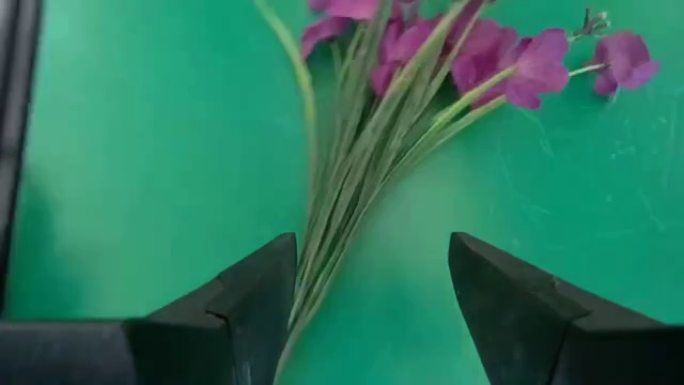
Looking at this photo, what's the depth of the spot at pixel (387, 292)? No need to be exact. Tell me briefly.
Roughly 6 in from the viewpoint.
is the spot at pixel (86, 54) closer than 5 in to the camera
Yes or no?
no
Range to the spot at pixel (616, 104)? No need to be exact. Tell me briefly.
Close to 7 in.
